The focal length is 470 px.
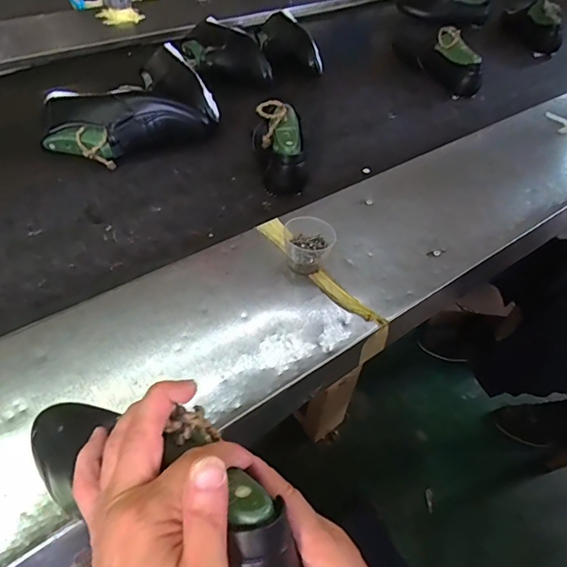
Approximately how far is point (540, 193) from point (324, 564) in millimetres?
701

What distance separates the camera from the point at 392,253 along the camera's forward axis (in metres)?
0.651

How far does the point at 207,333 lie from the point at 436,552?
0.860 m

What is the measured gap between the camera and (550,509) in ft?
3.794

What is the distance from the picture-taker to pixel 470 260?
2.087ft

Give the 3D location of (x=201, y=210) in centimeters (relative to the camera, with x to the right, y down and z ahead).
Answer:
(-12.8, -11.3, 73.3)

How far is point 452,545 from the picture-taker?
1065 mm

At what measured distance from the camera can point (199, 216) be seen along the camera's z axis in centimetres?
72.4

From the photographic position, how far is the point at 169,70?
92.1 centimetres

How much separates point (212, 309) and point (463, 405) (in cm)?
98.3

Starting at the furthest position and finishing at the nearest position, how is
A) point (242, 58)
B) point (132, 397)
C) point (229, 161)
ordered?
point (242, 58), point (229, 161), point (132, 397)

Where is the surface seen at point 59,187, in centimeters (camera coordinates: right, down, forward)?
(-35.3, -15.2, 74.4)

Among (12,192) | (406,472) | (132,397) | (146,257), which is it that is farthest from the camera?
(406,472)

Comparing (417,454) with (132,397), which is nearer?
(132,397)

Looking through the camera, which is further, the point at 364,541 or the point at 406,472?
the point at 406,472

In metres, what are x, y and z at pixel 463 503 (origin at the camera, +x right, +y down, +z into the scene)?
(0.436, 0.531, 1.139)

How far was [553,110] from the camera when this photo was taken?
0.980 meters

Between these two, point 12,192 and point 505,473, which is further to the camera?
point 505,473

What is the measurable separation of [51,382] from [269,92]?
727 millimetres

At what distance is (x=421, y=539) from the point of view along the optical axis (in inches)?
41.70

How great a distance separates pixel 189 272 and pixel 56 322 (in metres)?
0.157

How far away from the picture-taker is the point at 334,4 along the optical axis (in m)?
1.392

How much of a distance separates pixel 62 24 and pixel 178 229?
864 millimetres
